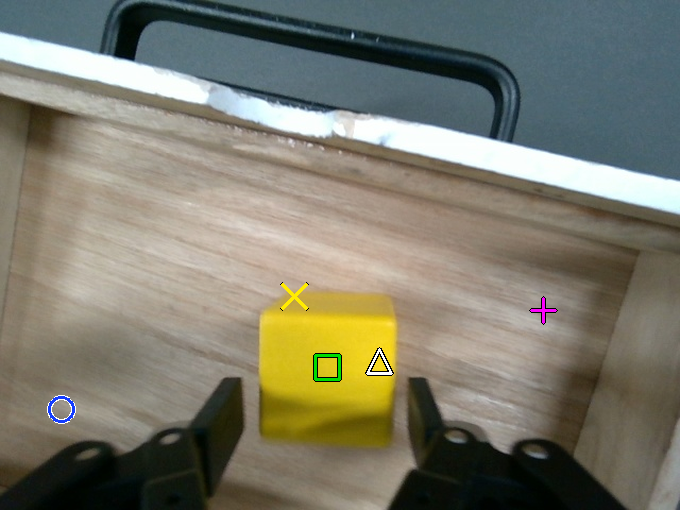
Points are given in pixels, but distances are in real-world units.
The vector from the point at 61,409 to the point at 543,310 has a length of 0.254 metres.
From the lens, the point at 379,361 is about 0.140 metres away.
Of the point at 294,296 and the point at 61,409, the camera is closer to the point at 294,296.
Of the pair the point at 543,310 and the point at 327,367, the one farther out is the point at 543,310.
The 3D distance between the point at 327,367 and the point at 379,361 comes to 0.018 metres.
